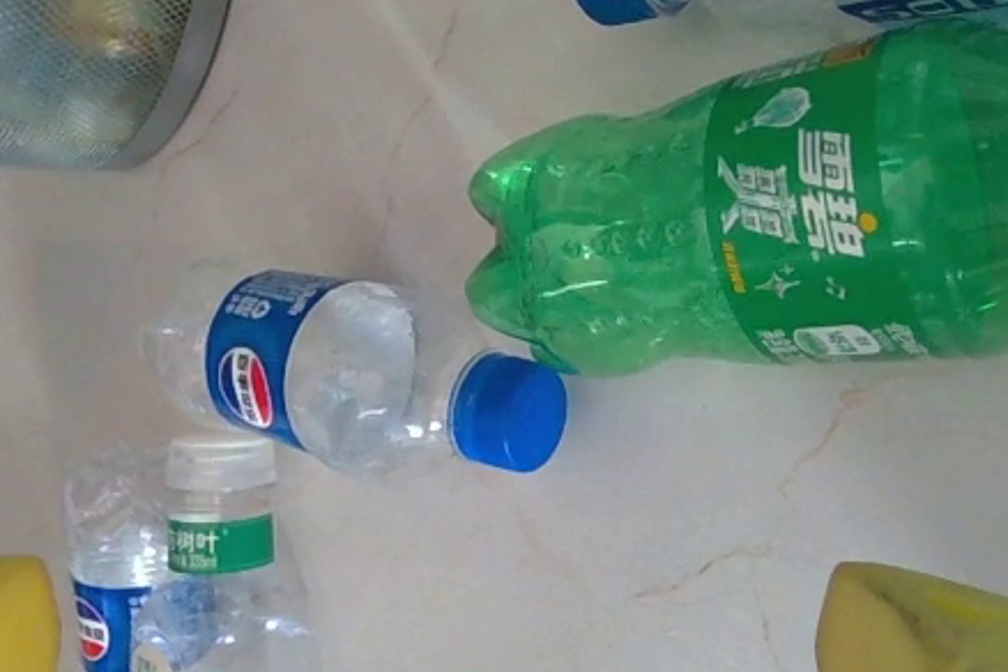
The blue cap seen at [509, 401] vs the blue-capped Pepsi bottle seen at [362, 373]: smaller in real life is the blue cap.
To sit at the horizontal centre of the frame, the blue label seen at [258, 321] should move right.
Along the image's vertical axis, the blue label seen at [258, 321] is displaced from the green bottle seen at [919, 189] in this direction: down.
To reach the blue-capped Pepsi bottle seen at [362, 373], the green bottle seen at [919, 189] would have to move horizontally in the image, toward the left.
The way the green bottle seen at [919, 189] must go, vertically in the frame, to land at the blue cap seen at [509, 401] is down.
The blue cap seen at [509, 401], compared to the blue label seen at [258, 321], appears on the right side in the image.
